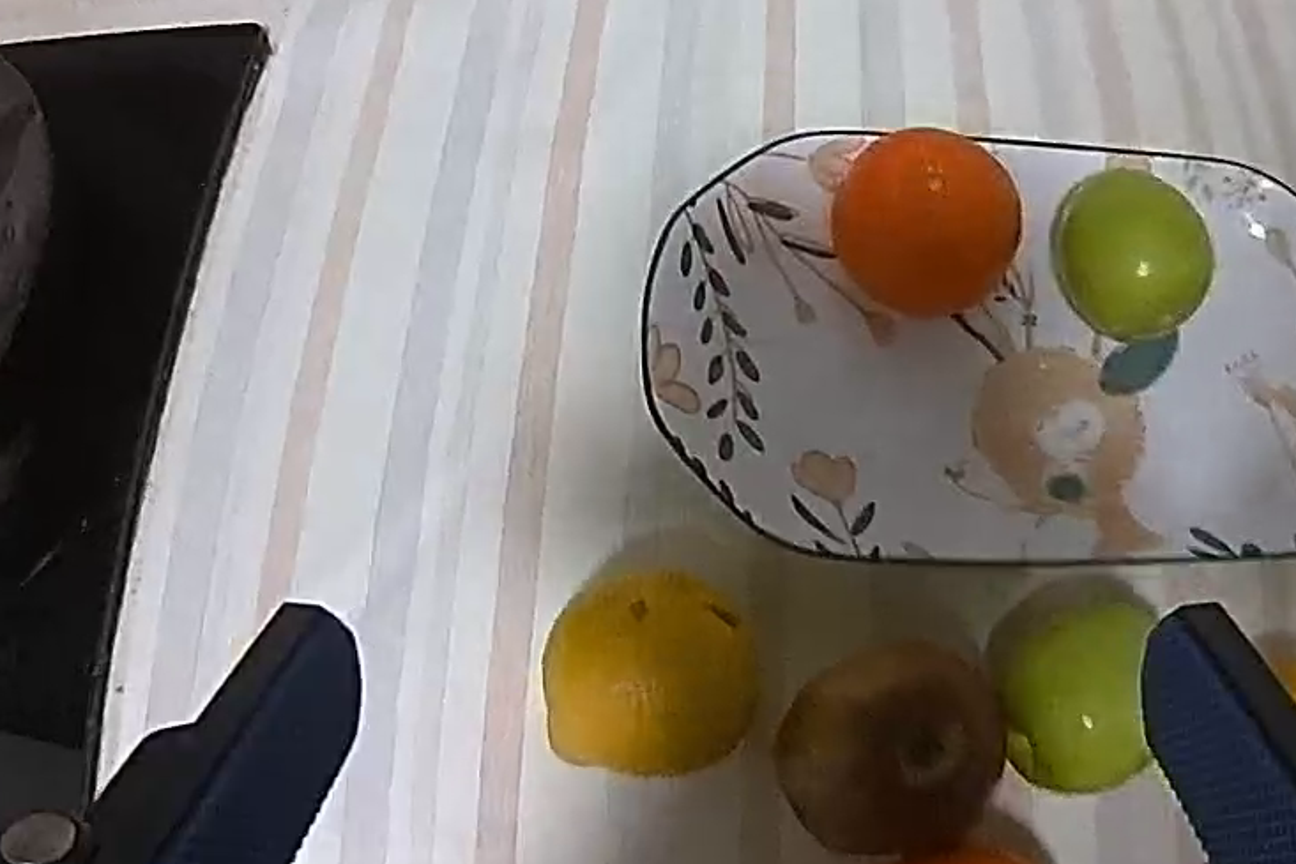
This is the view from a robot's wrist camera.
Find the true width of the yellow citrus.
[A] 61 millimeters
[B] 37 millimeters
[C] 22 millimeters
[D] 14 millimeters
[A]

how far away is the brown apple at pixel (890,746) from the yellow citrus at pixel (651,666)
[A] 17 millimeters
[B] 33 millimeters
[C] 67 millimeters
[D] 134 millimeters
[C]

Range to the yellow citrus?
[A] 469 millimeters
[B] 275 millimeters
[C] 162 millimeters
[B]

